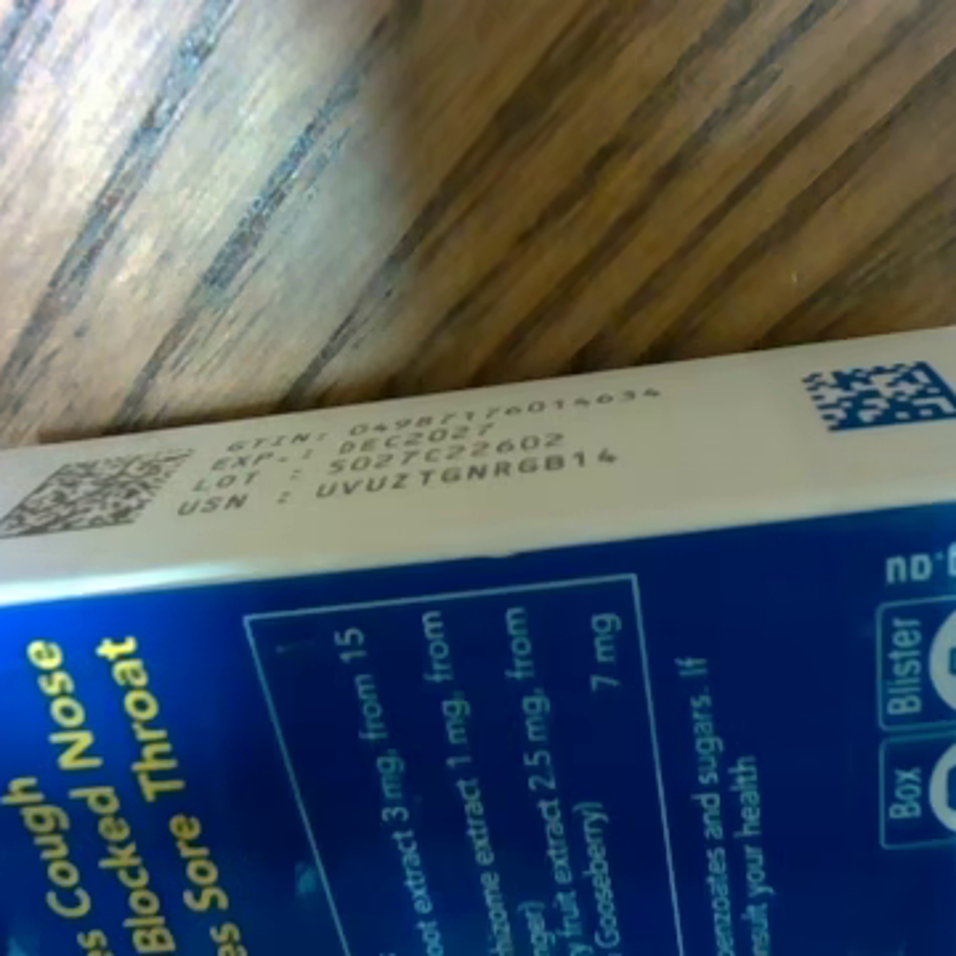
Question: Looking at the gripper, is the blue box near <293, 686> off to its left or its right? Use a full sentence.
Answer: To reach the blue box near <293, 686>, the hand has to go left.

